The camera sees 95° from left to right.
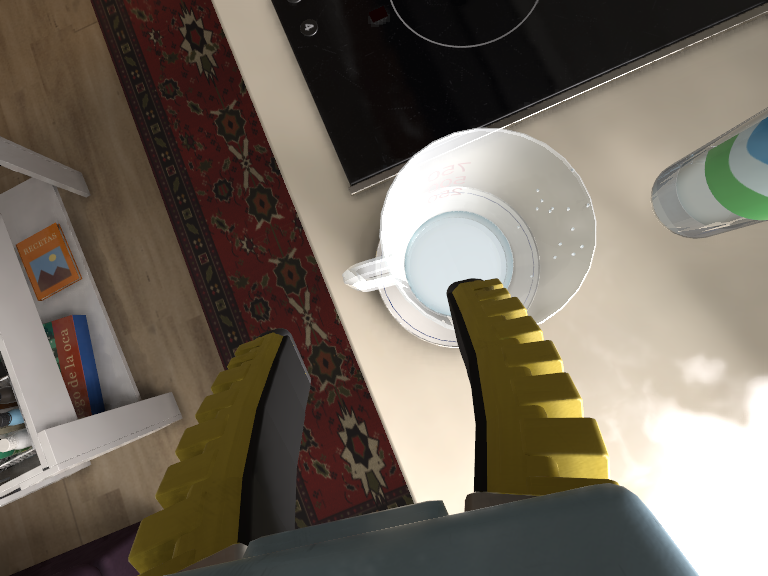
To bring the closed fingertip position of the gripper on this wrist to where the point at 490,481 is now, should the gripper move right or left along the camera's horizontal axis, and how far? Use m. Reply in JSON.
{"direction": "right", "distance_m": 0.022}

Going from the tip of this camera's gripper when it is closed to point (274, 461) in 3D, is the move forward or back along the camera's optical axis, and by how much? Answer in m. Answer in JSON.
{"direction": "back", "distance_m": 0.047}

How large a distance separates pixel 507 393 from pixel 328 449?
1.251 meters

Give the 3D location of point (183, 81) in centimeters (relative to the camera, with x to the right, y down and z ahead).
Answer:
(-77.5, -79.8, 135.9)

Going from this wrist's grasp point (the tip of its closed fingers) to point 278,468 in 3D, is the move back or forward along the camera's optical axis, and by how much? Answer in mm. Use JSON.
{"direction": "back", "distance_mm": 46}

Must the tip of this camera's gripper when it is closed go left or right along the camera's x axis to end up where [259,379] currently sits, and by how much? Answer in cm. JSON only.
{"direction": "left", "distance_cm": 3.5}

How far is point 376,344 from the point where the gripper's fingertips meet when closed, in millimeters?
184

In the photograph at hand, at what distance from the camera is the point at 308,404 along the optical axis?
3.968ft

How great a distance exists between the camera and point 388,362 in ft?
1.044

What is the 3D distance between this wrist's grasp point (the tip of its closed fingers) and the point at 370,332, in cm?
18.5

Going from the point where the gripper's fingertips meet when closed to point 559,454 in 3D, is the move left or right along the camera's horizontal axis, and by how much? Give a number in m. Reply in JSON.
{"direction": "right", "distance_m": 0.033}

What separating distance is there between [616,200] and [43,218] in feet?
5.505

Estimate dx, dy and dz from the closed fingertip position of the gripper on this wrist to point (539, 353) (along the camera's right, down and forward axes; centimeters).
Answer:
(4.0, -0.6, -5.5)

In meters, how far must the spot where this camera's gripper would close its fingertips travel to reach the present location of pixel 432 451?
0.214

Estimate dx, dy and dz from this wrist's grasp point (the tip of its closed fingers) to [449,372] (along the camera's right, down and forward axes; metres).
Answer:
(0.062, 0.054, 0.175)

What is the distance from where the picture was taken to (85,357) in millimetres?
1135

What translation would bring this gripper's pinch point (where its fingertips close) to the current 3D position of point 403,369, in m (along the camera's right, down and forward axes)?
(0.021, 0.052, 0.178)

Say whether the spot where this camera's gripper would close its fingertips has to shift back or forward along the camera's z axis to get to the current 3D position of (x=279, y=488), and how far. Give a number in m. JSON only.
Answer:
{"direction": "back", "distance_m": 0.050}

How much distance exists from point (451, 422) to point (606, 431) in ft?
0.428

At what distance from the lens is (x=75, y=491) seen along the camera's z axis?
1.249 metres
